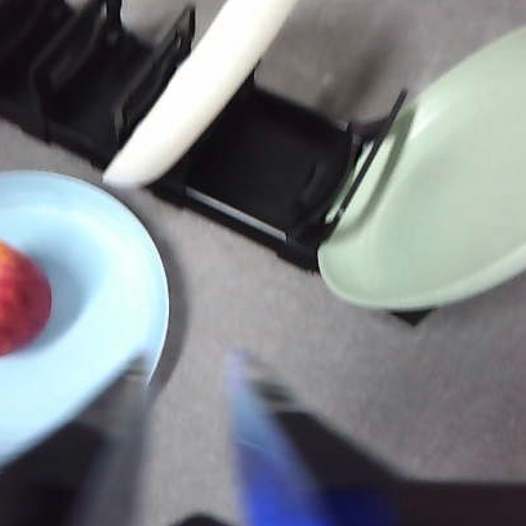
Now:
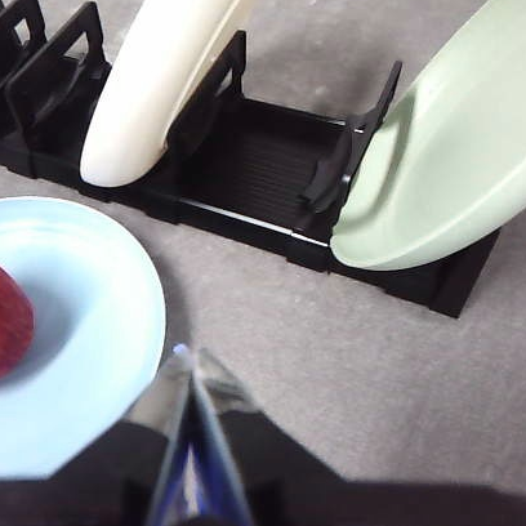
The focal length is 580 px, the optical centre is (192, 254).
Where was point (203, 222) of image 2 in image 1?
[205, 210]
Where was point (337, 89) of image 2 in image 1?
[343, 79]
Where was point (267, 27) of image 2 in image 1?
out of view
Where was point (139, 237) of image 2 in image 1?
[146, 221]
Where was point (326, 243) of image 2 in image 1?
[315, 250]
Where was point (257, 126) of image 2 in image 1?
[263, 115]
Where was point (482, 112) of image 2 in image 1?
[469, 153]
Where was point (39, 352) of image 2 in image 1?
[55, 325]
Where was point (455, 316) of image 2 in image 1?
[413, 323]
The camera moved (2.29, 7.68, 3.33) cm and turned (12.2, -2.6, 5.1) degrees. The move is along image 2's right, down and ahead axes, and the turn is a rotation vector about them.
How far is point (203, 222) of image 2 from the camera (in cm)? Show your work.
Same point in image 1: (205, 210)
Lens distortion: small
Without the rotation = (205, 210) rotated by (-12.2, 2.6, -5.1) degrees = (233, 332)
Disparity in y = 332 - 222 = 110 px
Pixels from centre = 332 - 254 = 78 px
Depth = (focal length * move down - pixels from centre * move ahead) / disparity = (580 * 7.68 - 78 * 3.33) / 110 = (4454.4 - 259.74) / 110 = 4194.66 / 110 = 38.1 cm
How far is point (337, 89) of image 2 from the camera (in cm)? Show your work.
Same point in image 1: (343, 79)
Lens distortion: small
Without the rotation = (343, 79) rotated by (-12.2, 2.6, -5.1) degrees = (354, 193)
Disparity in y = 193 - 89 = 104 px
Pixels from centre = 193 - 254 = -61 px
Depth = (focal length * move down - pixels from centre * move ahead) / disparity = (580 * 7.68 - (-61) * 3.33) / 104 = (4454.4 - (-203.13)) / 104 = 4657.53 / 104 = 44.8 cm
